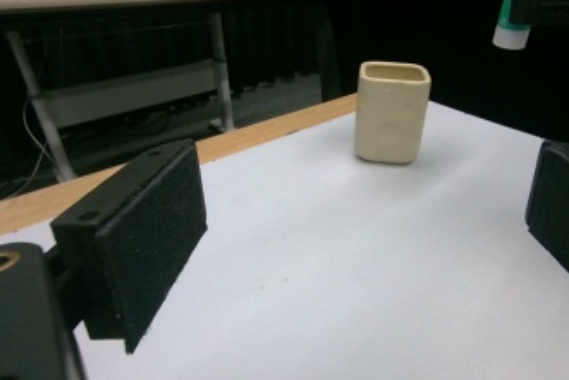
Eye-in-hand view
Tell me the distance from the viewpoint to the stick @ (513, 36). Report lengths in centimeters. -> Looks like 28.5 cm.
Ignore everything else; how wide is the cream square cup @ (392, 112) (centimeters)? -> About 7.9 cm across.
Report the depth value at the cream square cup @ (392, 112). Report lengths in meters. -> Roughly 0.429 m.
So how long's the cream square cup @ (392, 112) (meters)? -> I'd put the cream square cup @ (392, 112) at 0.131 m.
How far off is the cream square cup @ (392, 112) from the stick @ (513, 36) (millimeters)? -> About 165 mm, straight-line.
